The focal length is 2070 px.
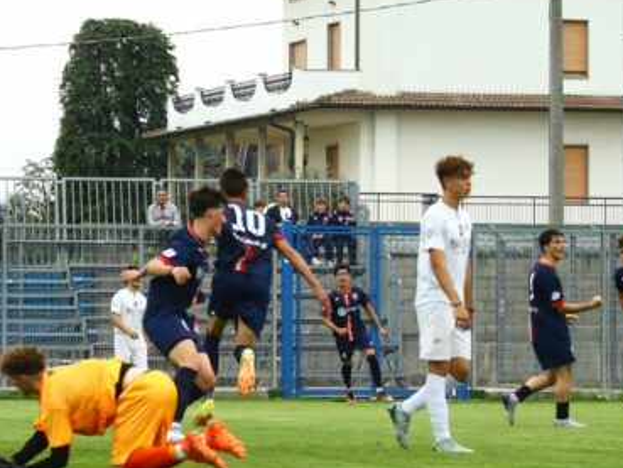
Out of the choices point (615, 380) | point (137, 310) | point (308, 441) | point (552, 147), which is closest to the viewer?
point (308, 441)

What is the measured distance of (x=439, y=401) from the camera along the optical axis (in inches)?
625

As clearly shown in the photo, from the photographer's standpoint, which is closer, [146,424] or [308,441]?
[146,424]

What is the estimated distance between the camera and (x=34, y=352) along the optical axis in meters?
13.0

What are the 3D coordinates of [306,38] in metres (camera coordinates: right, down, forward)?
(-0.18, -6.71, 71.13)

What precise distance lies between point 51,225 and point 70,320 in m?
1.68

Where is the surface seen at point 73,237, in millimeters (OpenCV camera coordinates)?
(-4190, 59, 36372)

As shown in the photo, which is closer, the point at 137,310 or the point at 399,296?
the point at 137,310

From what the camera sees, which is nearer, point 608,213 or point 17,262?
point 17,262

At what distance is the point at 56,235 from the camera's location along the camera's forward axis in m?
36.2

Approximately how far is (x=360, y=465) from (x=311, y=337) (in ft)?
65.7

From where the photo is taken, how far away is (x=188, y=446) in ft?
43.0

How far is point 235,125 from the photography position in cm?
7100

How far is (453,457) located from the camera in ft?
50.3

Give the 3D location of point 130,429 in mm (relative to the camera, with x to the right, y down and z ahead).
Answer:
(-1169, 1268, 13373)

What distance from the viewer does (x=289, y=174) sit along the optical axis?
65.4 meters

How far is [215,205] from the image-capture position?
15.2 meters

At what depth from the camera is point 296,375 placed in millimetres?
33519

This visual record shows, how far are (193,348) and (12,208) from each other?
22.8 metres

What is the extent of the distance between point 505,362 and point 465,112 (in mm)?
31863

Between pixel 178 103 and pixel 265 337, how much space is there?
42204 mm

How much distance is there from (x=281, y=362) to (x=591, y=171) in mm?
34700

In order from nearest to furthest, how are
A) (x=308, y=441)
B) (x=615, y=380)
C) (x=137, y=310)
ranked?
(x=308, y=441) → (x=137, y=310) → (x=615, y=380)
